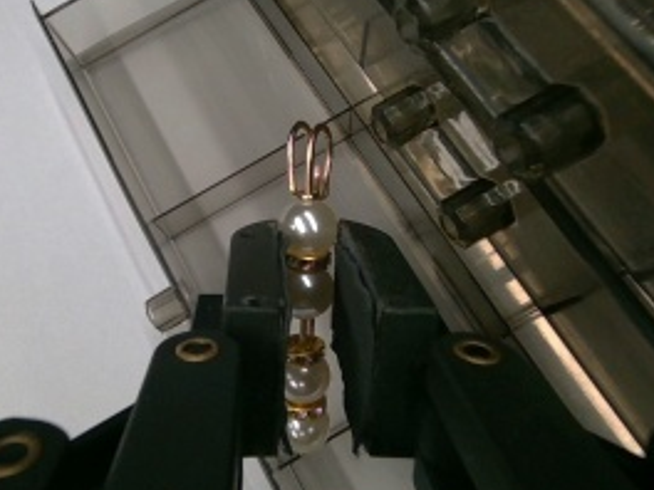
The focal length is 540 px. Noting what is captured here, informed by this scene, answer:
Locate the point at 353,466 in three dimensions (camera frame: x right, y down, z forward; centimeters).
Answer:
(0.6, 5.8, 14.4)

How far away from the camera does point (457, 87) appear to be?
0.087m

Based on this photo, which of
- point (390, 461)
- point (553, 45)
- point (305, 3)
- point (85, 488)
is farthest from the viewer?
point (305, 3)

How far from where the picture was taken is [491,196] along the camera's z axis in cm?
11.1

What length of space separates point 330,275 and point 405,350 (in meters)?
0.032

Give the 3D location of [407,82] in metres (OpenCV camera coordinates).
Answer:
(0.018, -0.037, 0.126)

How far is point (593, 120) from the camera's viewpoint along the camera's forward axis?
3.12 inches

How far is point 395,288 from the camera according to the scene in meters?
0.080

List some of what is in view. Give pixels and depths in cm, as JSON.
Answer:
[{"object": "pearl hairpin", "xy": [303, 300], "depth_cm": 9.9}]

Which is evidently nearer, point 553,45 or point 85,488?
point 85,488

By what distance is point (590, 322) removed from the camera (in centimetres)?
11.0

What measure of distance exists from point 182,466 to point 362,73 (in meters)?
0.141

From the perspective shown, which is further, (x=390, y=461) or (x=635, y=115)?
(x=390, y=461)

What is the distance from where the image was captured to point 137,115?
172 millimetres

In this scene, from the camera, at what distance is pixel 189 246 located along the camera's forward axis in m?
0.159

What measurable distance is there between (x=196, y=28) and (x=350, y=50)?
6.2 centimetres

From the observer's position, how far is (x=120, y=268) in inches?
6.20

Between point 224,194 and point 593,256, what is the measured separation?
101 millimetres
